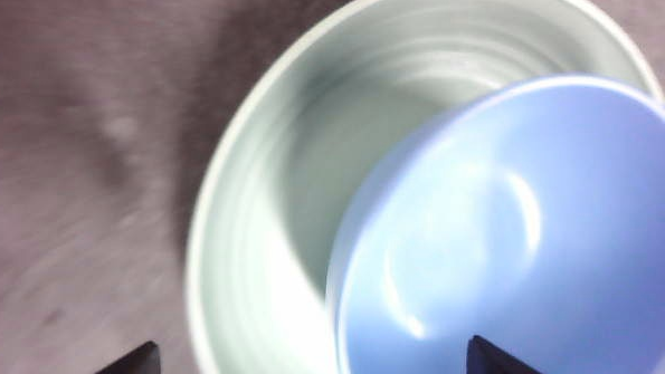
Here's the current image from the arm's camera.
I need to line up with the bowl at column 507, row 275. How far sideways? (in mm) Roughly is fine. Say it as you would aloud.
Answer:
Right by seventy-seven millimetres.
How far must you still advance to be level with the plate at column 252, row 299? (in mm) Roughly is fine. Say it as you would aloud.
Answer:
Fifty-eight millimetres.
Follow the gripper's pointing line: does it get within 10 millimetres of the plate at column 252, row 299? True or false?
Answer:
False.
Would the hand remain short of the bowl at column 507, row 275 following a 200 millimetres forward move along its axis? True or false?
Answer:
False.
